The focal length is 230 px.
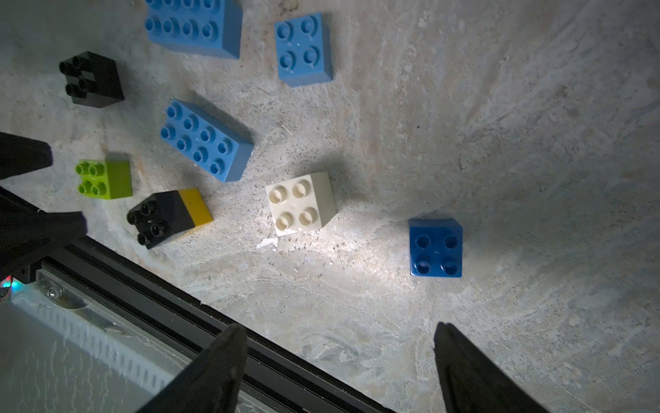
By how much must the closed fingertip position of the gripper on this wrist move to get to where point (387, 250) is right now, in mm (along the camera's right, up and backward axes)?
(39, 18, -81)

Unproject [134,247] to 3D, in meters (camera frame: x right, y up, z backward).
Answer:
(-0.197, -0.040, -0.227)

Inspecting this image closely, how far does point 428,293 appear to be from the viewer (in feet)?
0.578

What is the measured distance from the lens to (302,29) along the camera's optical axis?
14.0 cm

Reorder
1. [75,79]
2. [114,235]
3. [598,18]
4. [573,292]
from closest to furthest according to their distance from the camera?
[598,18] → [573,292] → [75,79] → [114,235]

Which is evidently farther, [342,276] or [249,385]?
[249,385]

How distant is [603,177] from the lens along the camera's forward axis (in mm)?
141

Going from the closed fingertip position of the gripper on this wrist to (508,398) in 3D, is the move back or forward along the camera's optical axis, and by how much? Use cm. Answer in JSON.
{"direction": "back", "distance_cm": 3.5}

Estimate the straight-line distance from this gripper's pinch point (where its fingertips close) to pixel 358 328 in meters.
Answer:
0.111

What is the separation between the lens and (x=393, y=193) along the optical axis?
167 mm

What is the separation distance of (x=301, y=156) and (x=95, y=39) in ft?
0.656

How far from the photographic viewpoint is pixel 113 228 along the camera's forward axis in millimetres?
228

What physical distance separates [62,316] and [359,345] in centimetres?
34.7

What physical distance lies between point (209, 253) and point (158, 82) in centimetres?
13.9

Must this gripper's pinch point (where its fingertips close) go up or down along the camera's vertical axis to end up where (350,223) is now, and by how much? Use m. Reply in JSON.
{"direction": "up", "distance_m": 0.037}

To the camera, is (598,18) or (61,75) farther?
(61,75)

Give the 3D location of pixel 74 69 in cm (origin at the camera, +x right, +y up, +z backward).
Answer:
(-21.0, 10.0, -18.6)

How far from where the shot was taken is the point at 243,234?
0.200m

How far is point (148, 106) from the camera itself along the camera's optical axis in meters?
0.196

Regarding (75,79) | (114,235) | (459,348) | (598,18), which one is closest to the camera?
(459,348)

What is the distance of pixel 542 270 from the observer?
158 millimetres

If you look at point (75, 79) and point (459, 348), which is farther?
point (75, 79)

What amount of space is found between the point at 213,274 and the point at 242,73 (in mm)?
164

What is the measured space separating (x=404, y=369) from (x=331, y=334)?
2.56 inches

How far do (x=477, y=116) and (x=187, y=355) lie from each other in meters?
0.323

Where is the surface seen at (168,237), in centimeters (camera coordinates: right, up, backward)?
(-13.0, -2.4, -18.0)

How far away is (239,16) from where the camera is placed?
16.3 centimetres
